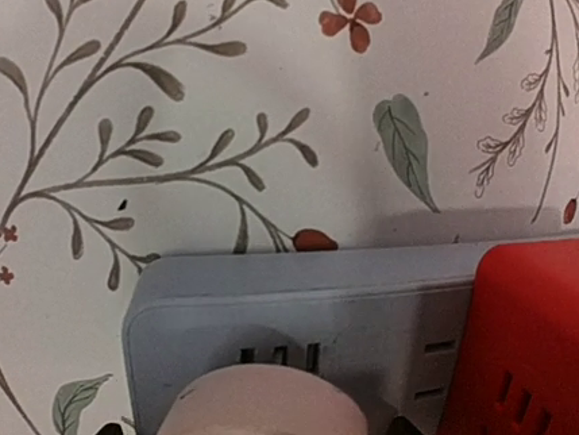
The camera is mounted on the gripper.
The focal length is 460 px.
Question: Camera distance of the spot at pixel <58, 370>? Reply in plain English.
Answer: From the viewpoint of this photo, the spot at pixel <58, 370> is 10.5 cm away.

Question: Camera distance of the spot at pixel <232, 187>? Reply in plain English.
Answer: From the viewpoint of this photo, the spot at pixel <232, 187> is 10.3 cm away.

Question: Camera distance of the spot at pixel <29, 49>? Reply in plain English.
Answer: From the viewpoint of this photo, the spot at pixel <29, 49> is 8.5 cm away.

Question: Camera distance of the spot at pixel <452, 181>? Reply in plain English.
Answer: From the viewpoint of this photo, the spot at pixel <452, 181> is 11.5 cm away.

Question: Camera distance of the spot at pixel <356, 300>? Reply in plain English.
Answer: From the viewpoint of this photo, the spot at pixel <356, 300> is 8.6 cm away.

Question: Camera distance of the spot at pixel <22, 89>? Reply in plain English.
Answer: From the viewpoint of this photo, the spot at pixel <22, 89> is 8.7 cm away.

